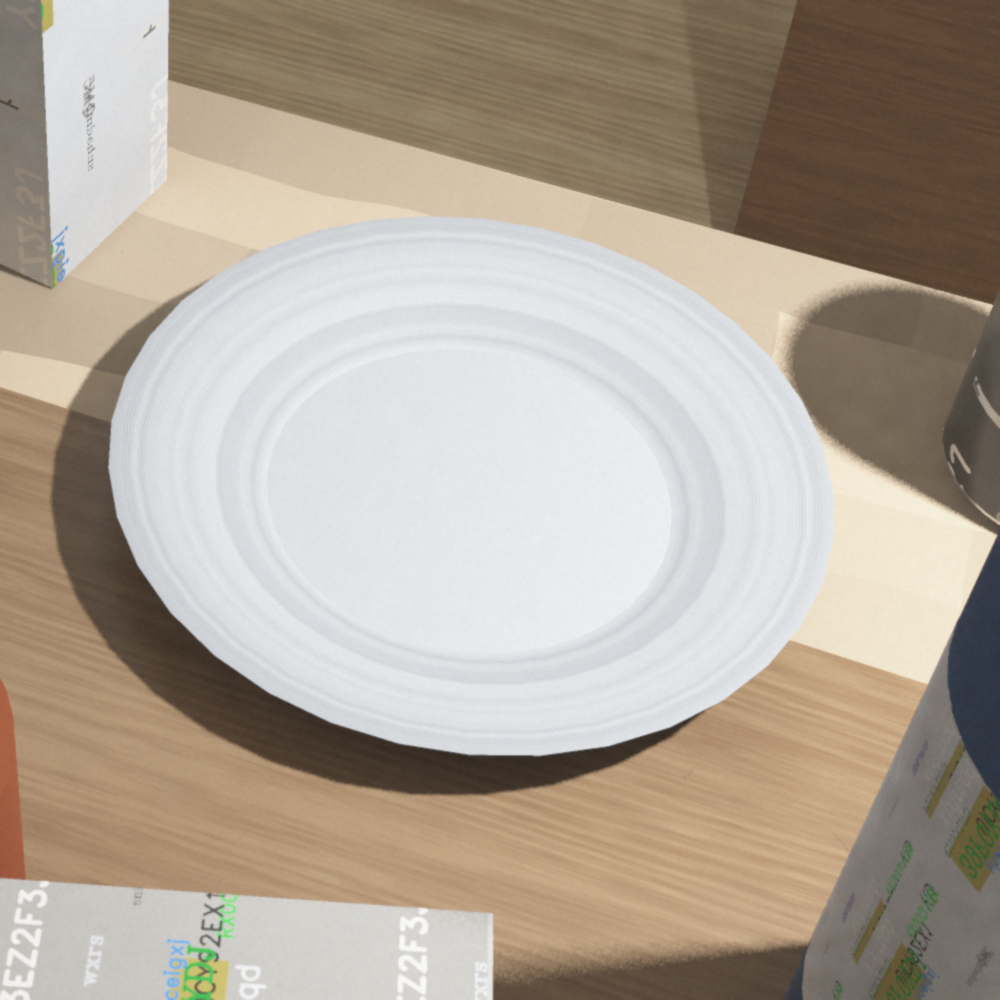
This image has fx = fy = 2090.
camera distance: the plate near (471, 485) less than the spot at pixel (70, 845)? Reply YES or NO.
NO

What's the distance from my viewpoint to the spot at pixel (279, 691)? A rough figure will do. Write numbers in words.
fifty-three centimetres

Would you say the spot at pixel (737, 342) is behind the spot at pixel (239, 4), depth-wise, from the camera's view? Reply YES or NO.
NO

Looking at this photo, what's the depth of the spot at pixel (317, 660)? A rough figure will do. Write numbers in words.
fifty-five centimetres

